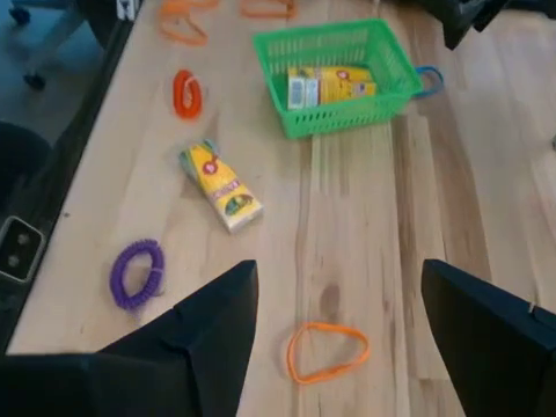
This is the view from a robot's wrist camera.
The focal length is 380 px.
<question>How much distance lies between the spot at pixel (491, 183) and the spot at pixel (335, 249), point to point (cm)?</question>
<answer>19.0</answer>
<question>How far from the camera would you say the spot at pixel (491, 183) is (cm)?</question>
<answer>38.1</answer>
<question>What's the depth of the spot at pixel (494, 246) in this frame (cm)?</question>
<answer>34.8</answer>
